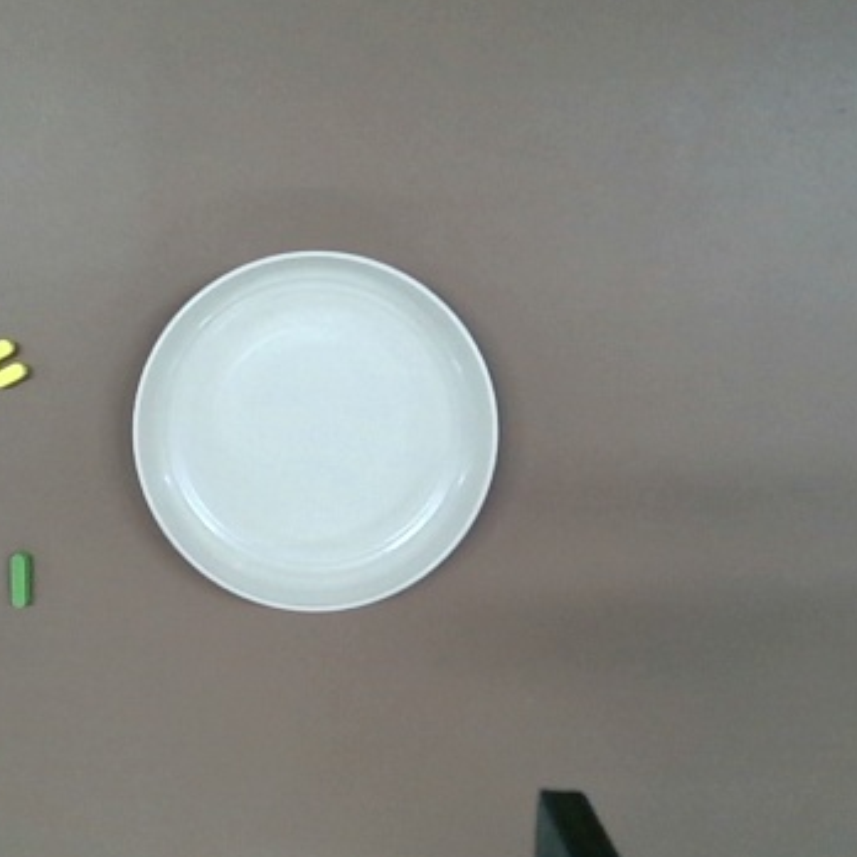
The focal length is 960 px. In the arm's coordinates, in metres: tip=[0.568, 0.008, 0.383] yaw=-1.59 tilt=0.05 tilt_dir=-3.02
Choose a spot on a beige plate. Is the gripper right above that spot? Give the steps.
Beige plate: pixel (318, 434)
Going straight down, the gripper lands at: (295, 459)
Offset right in the image ≈ 0.013 m
Offset up in the image ≈ 0.013 m
Image right, in the arm's axes = (cos(yaw), sin(yaw)) = (cos(-1.59), sin(-1.59)) = (-0.019, -1.000)
Image up, in the arm's axes = (-sin(yaw), cos(yaw)) = (1.000, -0.019)
Move = offset right × image right + offset up × image up = 0.013 × (-0.019, -1.000) + 0.013 × (1.000, -0.019) = (0.013, -0.013) m
New position = tip + move = (0.568, 0.008) + (0.013, -0.013) = (0.581, -0.005) m
Distance to move = √(0.013² + (-0.013)²) = 0.018 m
Lined up (within 0.02 m)? 0.018 < 0.02, so yes
